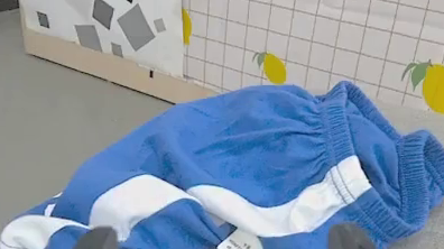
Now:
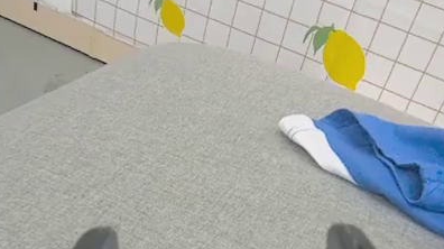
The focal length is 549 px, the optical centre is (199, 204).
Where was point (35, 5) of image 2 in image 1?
[151, 73]
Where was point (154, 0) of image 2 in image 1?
[257, 57]
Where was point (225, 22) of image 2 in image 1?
[325, 69]
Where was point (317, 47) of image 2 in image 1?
[416, 83]
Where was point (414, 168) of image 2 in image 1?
moved
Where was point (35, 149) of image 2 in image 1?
hidden
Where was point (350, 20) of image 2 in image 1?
out of view
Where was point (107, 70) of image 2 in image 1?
hidden
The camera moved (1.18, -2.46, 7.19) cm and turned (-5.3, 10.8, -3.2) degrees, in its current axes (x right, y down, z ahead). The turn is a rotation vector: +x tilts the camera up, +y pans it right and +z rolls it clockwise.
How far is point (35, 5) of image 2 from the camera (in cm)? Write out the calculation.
Same point in image 1: (151, 73)
Lens distortion: small
With the camera's turn undone = (151, 73) rotated by (5.3, -10.8, 3.2) degrees = (50, 7)
Disparity in x = 50 - 35 = 15 px
Pixels from centre = 50 - 199 = -149 px
Depth = (focal length · move right - pixels from centre · move ahead) / disparity = (549 · 1.18 - (-149) · 7.19) / 15 = (647.82 - (-1071.31)) / 15 = 1719.13 / 15 = 114.6 cm
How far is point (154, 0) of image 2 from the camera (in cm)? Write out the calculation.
Same point in image 1: (257, 57)
Lens distortion: small
With the camera's turn undone = (257, 57) rotated by (5.3, -10.8, 3.2) degrees = (163, 2)
Disparity in x = 163 - 154 = 9 px, too small to triangulate
Depth by eye ≈ 103.4 cm
